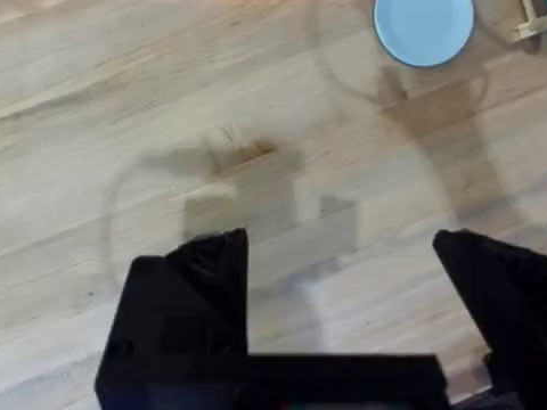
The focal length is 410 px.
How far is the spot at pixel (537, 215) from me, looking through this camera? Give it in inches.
20.3
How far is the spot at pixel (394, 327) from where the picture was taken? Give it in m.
0.495
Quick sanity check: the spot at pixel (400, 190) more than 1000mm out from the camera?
No
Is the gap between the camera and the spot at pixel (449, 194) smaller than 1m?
Yes
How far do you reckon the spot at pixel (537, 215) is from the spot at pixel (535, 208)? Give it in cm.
0.9
